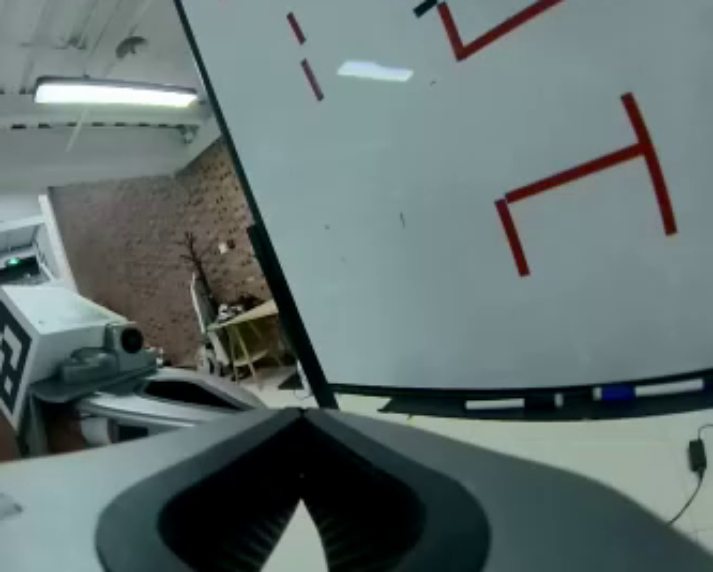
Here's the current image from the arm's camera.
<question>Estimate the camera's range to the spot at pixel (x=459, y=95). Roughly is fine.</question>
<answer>0.3 meters</answer>
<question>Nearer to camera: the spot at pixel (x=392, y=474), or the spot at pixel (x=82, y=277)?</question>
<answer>the spot at pixel (x=392, y=474)</answer>
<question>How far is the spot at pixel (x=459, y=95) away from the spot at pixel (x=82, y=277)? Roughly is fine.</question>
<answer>6.3 meters</answer>
